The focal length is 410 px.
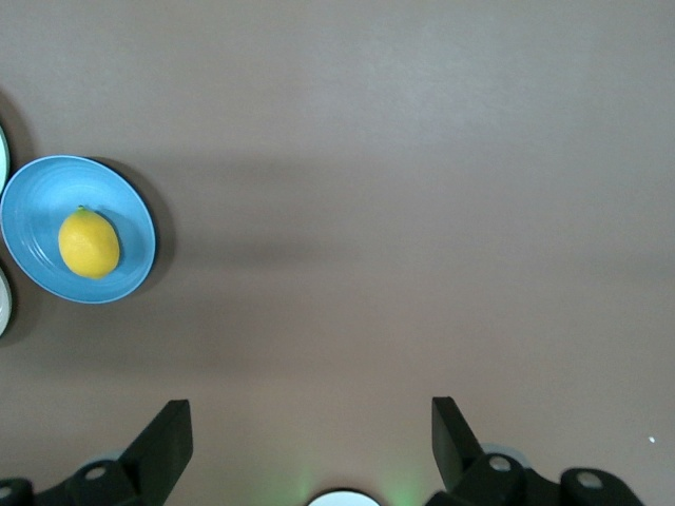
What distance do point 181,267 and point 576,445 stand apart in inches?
26.18

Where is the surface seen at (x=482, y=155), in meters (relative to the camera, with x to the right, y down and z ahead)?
(0.178, -0.124, 0.508)

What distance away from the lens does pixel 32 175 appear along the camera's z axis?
50.7cm

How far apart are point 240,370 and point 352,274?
22.8 cm

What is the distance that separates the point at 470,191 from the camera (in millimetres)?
523

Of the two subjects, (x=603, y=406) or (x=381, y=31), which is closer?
(x=381, y=31)

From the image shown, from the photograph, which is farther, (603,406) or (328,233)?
(603,406)

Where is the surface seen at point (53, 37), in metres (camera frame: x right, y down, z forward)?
(-0.338, -0.256, 0.477)

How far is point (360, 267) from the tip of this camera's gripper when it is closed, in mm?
398

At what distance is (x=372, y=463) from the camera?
66.2 cm

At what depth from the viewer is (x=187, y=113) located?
1.641ft

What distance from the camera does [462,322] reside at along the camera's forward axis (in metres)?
0.58

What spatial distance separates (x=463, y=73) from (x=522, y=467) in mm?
474

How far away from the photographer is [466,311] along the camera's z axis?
0.57 meters

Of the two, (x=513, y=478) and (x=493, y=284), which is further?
(x=493, y=284)

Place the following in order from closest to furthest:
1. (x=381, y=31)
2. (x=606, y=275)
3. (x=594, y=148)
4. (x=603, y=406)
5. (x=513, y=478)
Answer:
1. (x=513, y=478)
2. (x=381, y=31)
3. (x=594, y=148)
4. (x=606, y=275)
5. (x=603, y=406)

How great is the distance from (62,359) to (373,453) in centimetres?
50.4

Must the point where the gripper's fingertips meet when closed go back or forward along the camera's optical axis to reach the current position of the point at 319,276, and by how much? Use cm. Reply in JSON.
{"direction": "forward", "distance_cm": 39.9}

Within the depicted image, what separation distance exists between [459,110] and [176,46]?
0.34 meters

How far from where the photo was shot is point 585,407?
0.62 meters

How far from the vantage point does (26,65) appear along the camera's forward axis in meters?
0.49

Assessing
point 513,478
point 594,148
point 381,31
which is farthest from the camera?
point 594,148

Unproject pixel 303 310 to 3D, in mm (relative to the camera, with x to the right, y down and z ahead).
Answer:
(-52, 79, 580)

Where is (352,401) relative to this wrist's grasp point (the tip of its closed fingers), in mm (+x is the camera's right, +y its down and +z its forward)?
(30, 165, 461)

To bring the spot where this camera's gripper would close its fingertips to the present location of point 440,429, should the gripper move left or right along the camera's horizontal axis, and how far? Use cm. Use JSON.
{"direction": "right", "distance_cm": 4.5}

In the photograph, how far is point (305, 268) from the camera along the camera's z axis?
56.0cm

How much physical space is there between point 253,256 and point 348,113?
0.738 feet
